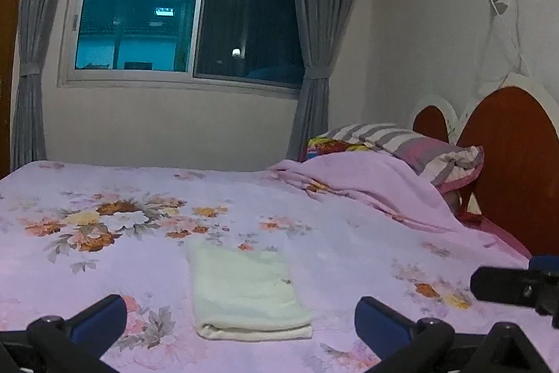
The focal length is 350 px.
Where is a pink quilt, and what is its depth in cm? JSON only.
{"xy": [370, 183], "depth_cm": 113.4}
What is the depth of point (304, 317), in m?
0.537
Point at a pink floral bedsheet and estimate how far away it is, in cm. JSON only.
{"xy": [16, 254], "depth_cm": 61.9}
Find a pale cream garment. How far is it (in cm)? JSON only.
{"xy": [247, 294], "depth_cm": 57.8}
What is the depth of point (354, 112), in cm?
226.1
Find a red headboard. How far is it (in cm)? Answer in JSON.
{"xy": [516, 160], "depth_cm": 97.9}
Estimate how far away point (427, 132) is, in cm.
151.9
